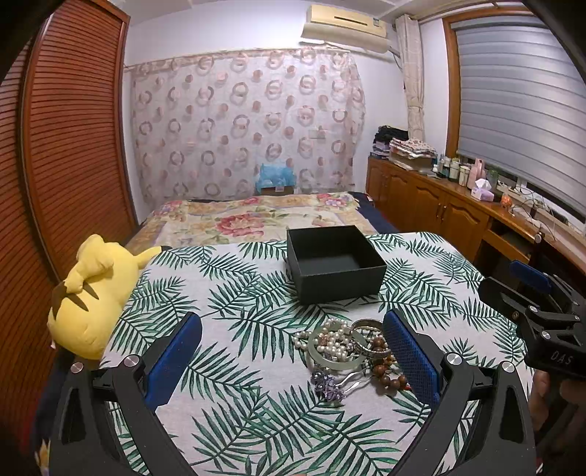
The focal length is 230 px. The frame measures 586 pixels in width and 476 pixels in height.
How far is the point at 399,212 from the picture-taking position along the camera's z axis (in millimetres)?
1811

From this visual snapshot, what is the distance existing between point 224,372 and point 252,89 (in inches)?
85.68

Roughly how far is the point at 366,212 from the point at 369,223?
163mm

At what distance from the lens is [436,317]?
0.928 ft

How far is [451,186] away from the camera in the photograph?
1.254m

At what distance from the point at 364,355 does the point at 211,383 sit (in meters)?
0.175

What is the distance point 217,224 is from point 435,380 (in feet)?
4.168

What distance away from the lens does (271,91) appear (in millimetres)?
1705

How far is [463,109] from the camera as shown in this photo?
1231mm

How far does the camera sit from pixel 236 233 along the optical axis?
1117 millimetres

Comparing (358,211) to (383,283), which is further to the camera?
(358,211)

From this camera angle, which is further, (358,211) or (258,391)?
(358,211)

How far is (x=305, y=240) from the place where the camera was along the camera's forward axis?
396 mm

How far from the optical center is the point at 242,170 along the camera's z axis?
6.723 ft

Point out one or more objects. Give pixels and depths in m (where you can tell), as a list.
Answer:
- open black box (335, 264): 0.397 m
- yellow plush toy (90, 293)
- floral bedspread (256, 220): 1.251 m

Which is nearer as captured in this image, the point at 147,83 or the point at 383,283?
the point at 383,283

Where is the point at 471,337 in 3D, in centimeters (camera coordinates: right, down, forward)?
(27.0, 13.2, 24.0)

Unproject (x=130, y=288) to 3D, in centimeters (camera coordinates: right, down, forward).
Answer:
(-49.1, 11.8, 54.7)
